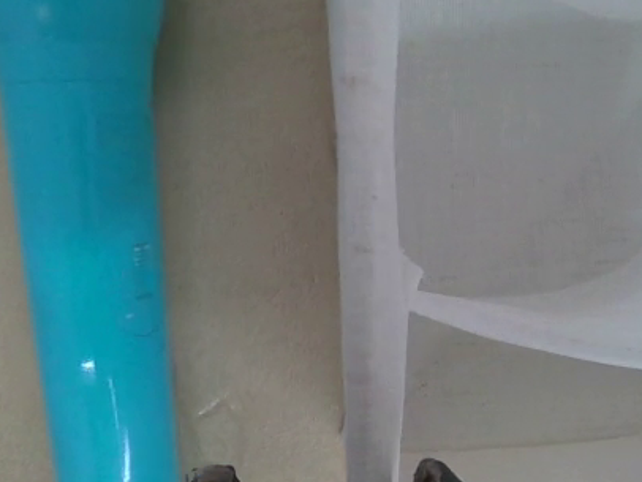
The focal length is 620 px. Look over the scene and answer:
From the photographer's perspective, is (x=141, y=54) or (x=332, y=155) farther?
(x=332, y=155)

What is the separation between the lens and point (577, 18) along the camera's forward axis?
0.170 meters

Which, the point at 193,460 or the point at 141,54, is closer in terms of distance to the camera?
the point at 141,54

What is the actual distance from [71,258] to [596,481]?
0.158 metres

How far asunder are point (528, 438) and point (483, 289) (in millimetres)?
50

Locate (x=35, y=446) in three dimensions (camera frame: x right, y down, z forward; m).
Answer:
(-0.087, 0.063, 0.183)

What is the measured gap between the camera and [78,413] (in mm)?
150

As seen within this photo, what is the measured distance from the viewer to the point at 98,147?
143 millimetres

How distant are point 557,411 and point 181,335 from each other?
0.117m

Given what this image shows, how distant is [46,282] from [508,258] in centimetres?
12.4

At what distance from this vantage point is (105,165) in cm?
14.4

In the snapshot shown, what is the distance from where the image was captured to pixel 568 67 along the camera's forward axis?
17.3 centimetres

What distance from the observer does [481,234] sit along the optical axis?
17.8 centimetres

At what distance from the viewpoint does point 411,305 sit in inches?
6.99

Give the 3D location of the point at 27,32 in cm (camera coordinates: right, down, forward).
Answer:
(-6.4, -4.5, 13.5)

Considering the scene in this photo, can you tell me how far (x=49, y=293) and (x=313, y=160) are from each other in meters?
0.078

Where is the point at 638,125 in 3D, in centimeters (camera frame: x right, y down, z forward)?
(8.9, -3.2, 17.5)

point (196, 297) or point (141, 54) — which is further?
point (196, 297)

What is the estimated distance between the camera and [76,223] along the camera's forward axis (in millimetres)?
143

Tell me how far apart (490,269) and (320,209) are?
0.053m

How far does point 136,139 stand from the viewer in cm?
14.9
